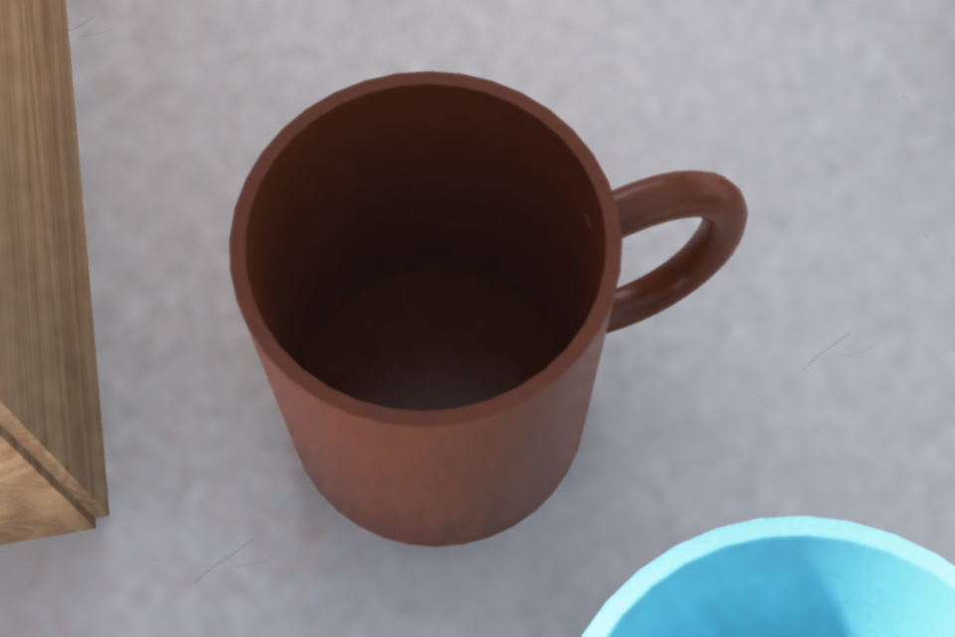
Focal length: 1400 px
true distance the mug at [449, 294] to the spot at [882, 244] = 4.6 inches
farther-by the mug at [449, 294] vs the spot at [822, 599] = 4.4 inches
depth of the spot at [882, 244] = 14.6 inches
